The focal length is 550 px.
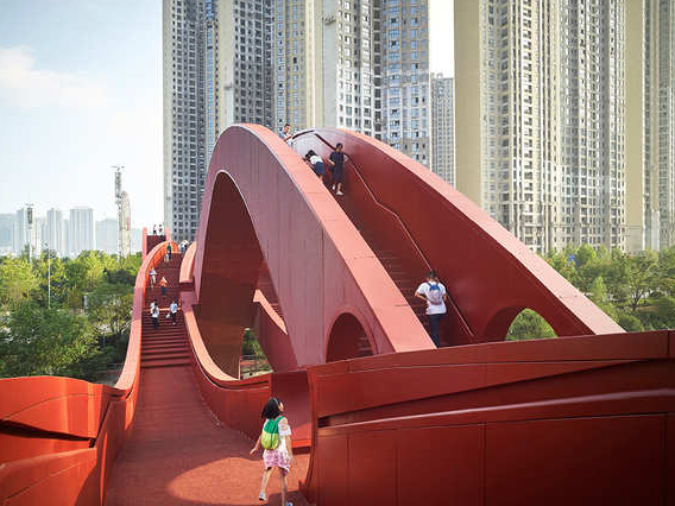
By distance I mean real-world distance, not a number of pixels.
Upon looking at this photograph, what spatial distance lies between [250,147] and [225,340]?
15154 millimetres

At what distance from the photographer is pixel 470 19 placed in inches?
2850

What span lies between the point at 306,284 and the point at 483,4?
71735 millimetres

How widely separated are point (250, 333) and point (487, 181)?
1570 inches

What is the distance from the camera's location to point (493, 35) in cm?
7240

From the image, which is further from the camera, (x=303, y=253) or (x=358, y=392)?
(x=303, y=253)

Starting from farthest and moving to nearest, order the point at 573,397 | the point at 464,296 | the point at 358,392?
the point at 464,296
the point at 358,392
the point at 573,397

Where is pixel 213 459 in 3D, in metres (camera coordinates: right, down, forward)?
(-2.10, 3.49, 9.19)

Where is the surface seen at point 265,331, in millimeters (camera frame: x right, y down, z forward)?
(-3309, 3632, 25203)

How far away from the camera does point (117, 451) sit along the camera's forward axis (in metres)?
9.20

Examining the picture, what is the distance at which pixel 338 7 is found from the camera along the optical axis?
72.3m

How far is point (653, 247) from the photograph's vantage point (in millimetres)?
80430

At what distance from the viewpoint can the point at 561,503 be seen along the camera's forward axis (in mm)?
2940

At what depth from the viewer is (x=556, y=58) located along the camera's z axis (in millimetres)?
74215

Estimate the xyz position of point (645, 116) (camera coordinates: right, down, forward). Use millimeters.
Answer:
(43625, -19235, 80978)

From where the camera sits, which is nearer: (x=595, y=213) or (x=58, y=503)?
(x=58, y=503)

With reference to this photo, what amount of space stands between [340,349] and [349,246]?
1871 mm

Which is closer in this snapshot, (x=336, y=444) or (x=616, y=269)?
(x=336, y=444)

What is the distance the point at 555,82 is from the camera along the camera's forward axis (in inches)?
2939

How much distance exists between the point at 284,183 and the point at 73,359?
76.5ft

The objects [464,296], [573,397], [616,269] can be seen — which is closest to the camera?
[573,397]

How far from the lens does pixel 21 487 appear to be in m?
2.61

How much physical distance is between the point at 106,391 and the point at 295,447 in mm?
3685
